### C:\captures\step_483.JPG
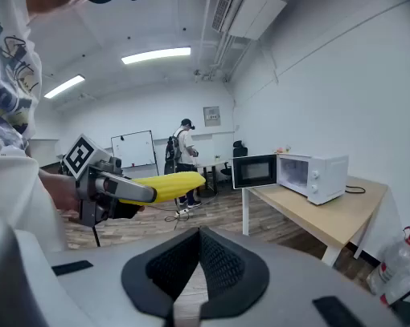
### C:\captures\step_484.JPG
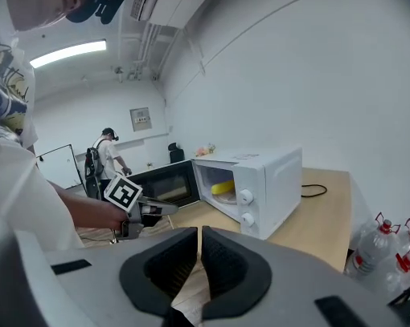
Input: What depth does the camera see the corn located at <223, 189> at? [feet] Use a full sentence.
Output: From the viewpoint of this photo, the corn located at <223, 189> is 2.0 feet away.
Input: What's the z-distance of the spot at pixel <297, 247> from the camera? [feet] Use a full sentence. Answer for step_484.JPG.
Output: Along the camera's viewing axis, the spot at pixel <297, 247> is 0.9 feet out.
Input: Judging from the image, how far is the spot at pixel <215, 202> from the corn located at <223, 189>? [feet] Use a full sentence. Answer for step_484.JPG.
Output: distance from the spot at pixel <215, 202> to the corn located at <223, 189> is roughly 0.3 feet
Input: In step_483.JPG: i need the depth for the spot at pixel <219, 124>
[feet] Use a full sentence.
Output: The spot at pixel <219, 124> has a depth from the camera of 11.4 feet.
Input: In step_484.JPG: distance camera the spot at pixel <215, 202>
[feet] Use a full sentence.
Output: The spot at pixel <215, 202> appears at a camera distance of 1.8 feet.
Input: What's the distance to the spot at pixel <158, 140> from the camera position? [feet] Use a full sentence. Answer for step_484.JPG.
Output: The spot at pixel <158, 140> appears at a camera distance of 10.1 feet.
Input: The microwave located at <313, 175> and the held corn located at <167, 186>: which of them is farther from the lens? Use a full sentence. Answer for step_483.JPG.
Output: Given the microwave located at <313, 175> and the held corn located at <167, 186>, the farther one from the lens is the microwave.
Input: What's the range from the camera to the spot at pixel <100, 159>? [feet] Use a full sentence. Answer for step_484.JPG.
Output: Along the camera's viewing axis, the spot at pixel <100, 159> is 4.7 feet out.
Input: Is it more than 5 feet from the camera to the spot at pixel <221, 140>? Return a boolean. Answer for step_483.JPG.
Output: true
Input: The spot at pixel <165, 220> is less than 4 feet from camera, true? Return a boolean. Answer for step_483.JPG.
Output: false
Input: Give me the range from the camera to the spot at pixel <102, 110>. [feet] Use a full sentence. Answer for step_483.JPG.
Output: Seen from the camera, the spot at pixel <102, 110> lies at a depth of 9.2 feet.
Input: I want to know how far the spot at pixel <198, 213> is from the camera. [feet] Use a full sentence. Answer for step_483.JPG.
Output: As far as I can tell, the spot at pixel <198, 213> is 6.5 feet from the camera.
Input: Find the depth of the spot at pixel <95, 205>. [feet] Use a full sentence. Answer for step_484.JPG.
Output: Measured from the camera, the spot at pixel <95, 205> is 0.7 feet away.
